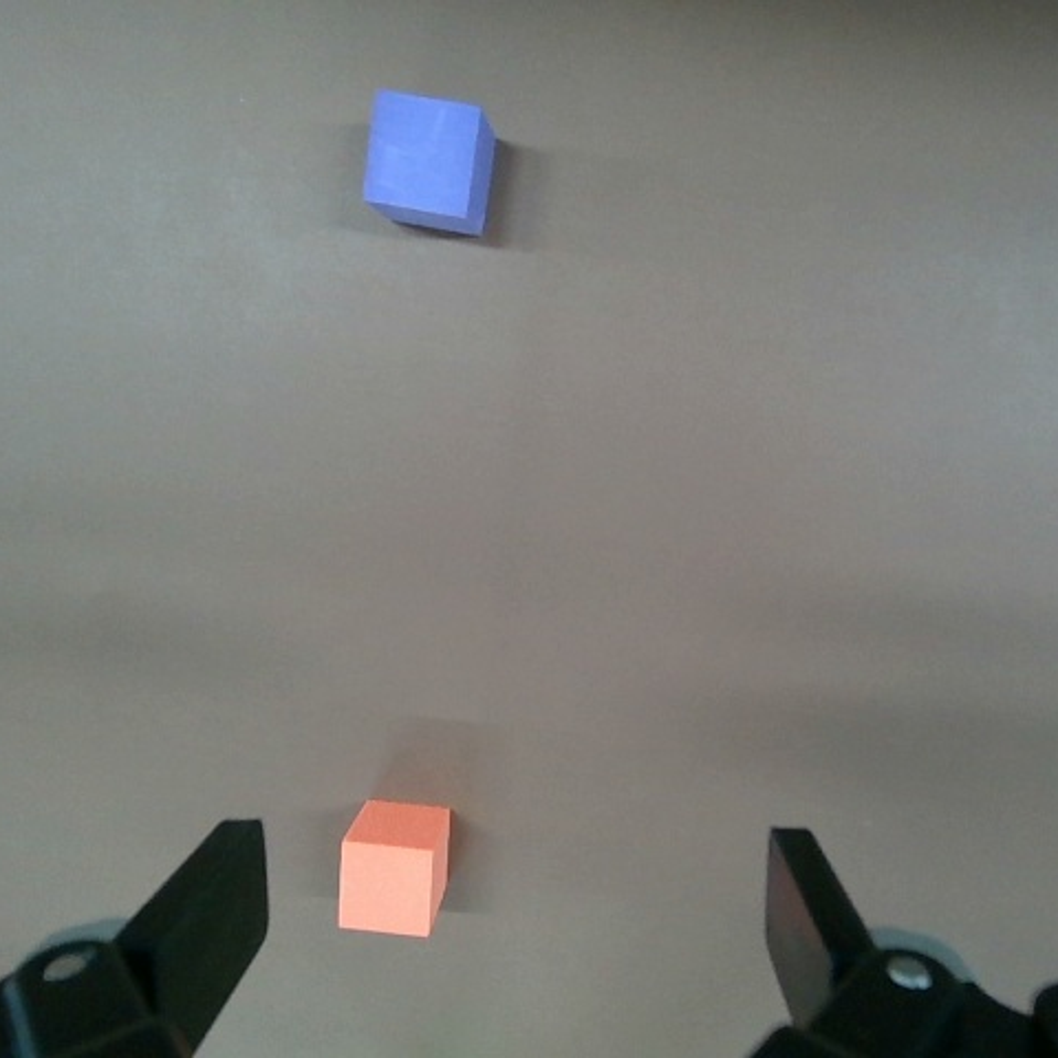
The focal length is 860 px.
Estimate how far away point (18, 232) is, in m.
0.541
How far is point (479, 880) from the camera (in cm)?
61.4
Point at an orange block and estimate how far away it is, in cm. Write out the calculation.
Position in the image: (393, 867)
Endpoints: (388, 933), (399, 803)
Apparent span = √((399 - 388)² + (933 - 803)²) = 130 px
Actual span ≈ 8.3 cm
Depth = focal length × actual span / apparent span = 860 × 8.3 / 130 = 54.9 cm
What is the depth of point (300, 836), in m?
0.612
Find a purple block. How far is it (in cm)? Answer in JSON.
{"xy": [426, 159], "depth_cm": 47.0}
